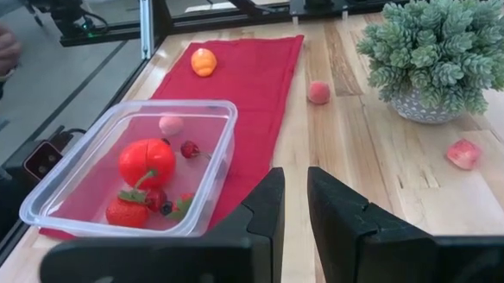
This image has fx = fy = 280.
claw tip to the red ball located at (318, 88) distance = 301 mm
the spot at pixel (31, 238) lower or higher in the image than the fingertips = lower
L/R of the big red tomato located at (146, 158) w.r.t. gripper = left
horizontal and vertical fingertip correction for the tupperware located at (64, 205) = 212 mm left / 111 mm down
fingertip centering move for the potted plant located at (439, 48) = 152 mm right / 34 mm up
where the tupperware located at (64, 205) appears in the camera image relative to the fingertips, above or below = below
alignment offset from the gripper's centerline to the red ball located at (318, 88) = 59 mm right / 30 mm down
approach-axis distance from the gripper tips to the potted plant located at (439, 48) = 178 mm
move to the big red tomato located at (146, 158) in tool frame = 141 mm left / 78 mm down / 170 mm forward
